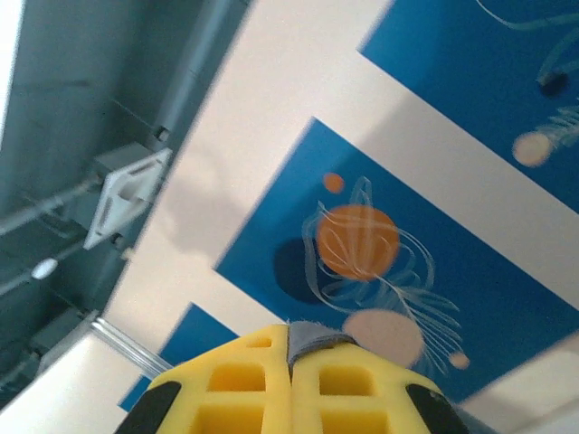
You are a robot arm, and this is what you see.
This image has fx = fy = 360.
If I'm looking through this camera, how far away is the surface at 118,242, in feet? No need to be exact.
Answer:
13
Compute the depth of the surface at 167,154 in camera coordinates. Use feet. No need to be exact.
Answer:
12
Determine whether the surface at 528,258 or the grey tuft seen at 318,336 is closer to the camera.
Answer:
grey tuft seen at 318,336
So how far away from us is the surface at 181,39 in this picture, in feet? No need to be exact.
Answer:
10
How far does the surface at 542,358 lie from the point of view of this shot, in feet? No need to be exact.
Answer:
2
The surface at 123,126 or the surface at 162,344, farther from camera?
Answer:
surface at 123,126
